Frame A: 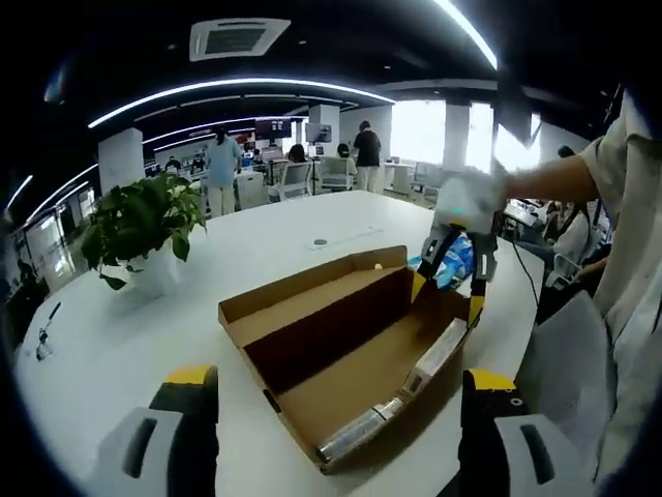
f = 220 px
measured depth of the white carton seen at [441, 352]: 24 cm.
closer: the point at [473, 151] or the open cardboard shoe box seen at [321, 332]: The open cardboard shoe box seen at [321, 332].
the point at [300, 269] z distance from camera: 52 cm.
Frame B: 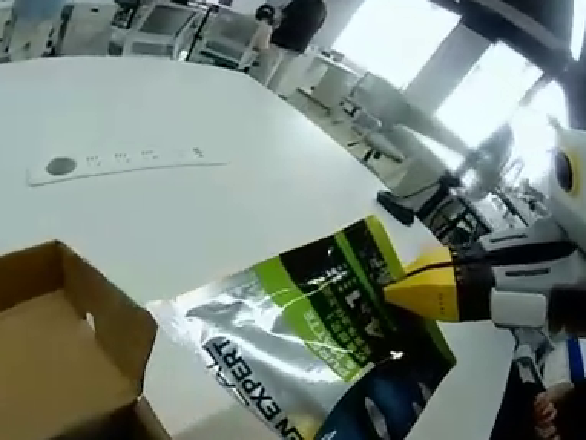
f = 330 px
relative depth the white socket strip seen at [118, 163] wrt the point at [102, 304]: 23 cm.
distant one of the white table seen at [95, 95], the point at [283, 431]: The white table seen at [95, 95].
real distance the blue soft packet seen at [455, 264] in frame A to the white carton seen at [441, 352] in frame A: 29 cm.
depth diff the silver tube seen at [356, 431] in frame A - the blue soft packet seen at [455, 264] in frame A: -28 cm.
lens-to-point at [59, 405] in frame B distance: 10 cm.
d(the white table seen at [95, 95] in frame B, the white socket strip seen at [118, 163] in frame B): 26 cm.
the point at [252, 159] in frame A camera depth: 459 cm.
